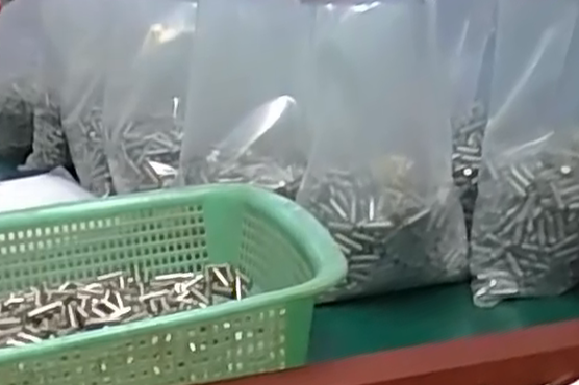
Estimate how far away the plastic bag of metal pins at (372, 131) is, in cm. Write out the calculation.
Opposite edges: (351, 4), (393, 291)
Actual size: about 22.0 cm
Apparent size = sqrt((393 - 351)^2 + (291 - 4)^2) = 290 px
Focal length: about 740 px
Distance from the camera = focal length * actual size / apparent size = 740 * 22.0 / 290 = 56.1 cm
